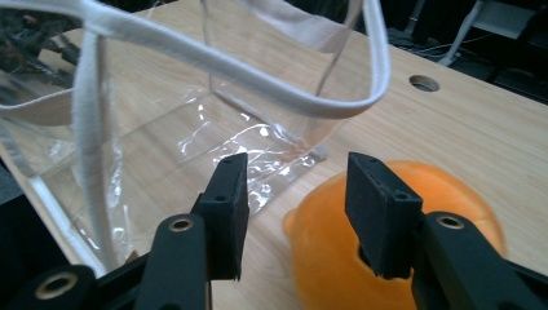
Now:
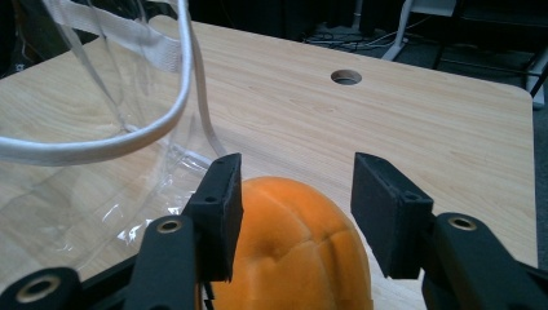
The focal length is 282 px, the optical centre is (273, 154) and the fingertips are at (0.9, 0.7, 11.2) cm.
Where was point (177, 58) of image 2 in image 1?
[330, 40]
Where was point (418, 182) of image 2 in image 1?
[493, 197]
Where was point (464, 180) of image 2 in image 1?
[539, 204]
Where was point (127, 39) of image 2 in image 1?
[264, 11]
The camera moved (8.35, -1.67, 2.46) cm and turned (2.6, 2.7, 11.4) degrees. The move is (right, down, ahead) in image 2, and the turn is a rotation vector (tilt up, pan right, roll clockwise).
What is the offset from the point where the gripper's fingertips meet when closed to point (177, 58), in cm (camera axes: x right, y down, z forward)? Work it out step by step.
In image 1: (330, 40)
Lens distortion: small
With the camera's turn undone = (330, 40) rotated by (-2.6, -2.7, -11.4) degrees = (294, 48)
Disparity in x = 294 - 177 = 117 px
Pixels from centre = 294 - 273 = 21 px
Depth = (focal length * move right - pixels from centre * move ahead) / disparity = (282 * 8.35 - 21 * 2.46) / 117 = (2354.7 - 51.66) / 117 = 2303.04 / 117 = 19.7 cm
Right of the camera = (x - centre x) * depth / focal length = (177 - 273) * 19.7 / 282 = -6.7 cm
Down from the camera = (y - centre y) * depth / focal length = (58 - 154) * 19.7 / 282 = -6.7 cm
Offset = (right, down, depth) - fingertips = (-6.7, -6.7, 19.7) - (0.9, 0.7, 11.2) = (-7.6, -7.4, 8.5) cm
Between the fingers? no
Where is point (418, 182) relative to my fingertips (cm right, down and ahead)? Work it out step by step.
In image 1: (493, 197)
Lens distortion: small
With the camera's turn undone = (493, 197) rotated by (-2.6, -2.7, -11.4) degrees = (479, 167)
Disparity in x = 479 - 418 = 61 px
Pixels from centre = 479 - 273 = 206 px
Depth = (focal length * move right - pixels from centre * move ahead) / disparity = (282 * 8.35 - 206 * 2.46) / 61 = (2354.7 - 506.76) / 61 = 1847.94 / 61 = 30.3 cm
Right of the camera = (x - centre x) * depth / focal length = (418 - 273) * 30.3 / 282 = 15.6 cm
Down from the camera = (y - centre y) * depth / focal length = (182 - 154) * 30.3 / 282 = 3.0 cm
Offset = (right, down, depth) - fingertips = (15.6, 3.0, 30.3) - (0.9, 0.7, 11.2) = (14.7, 2.3, 19.1) cm
Between the fingers? no
